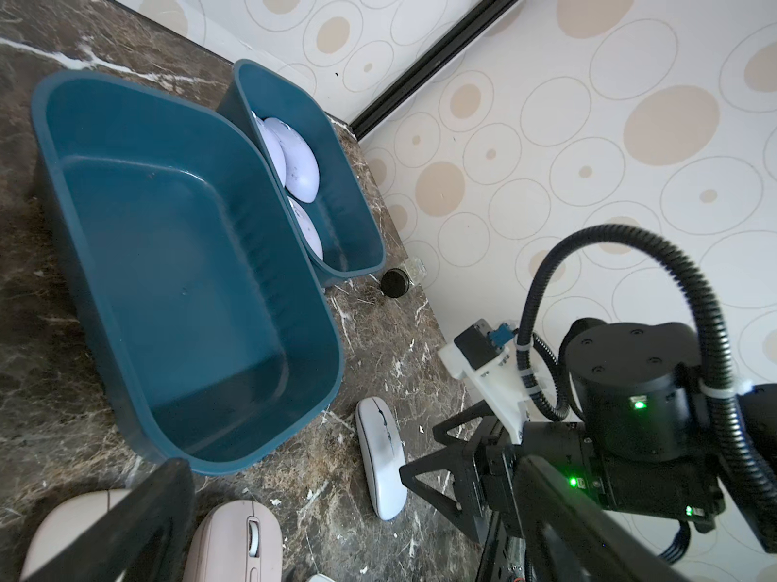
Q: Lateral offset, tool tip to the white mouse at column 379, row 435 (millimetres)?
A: 30 right
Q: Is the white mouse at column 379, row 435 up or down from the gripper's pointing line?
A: down
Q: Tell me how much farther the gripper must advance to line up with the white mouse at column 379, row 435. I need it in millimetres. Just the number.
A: 179
